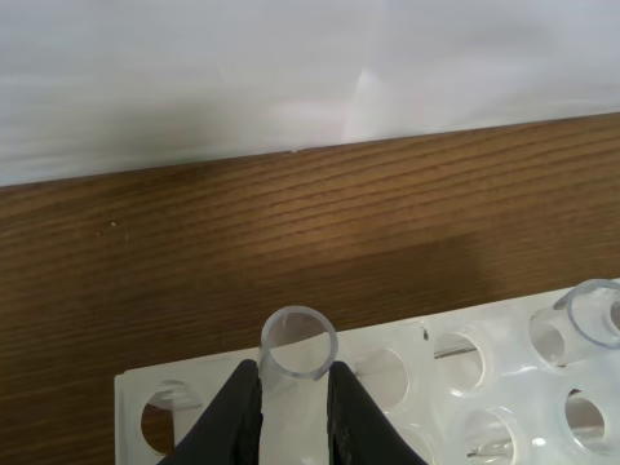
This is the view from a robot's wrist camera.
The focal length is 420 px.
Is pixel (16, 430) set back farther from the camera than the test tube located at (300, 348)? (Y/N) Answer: Y.
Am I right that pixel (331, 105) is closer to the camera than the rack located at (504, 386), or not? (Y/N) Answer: N.
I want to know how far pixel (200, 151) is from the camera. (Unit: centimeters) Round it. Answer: In this image, the depth of pixel (200, 151) is roughly 26 centimeters.
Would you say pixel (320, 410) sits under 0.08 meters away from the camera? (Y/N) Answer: N.
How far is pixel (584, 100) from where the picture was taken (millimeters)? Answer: The z-distance from the camera to pixel (584, 100) is 296 millimeters.
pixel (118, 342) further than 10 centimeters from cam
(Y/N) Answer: Y.
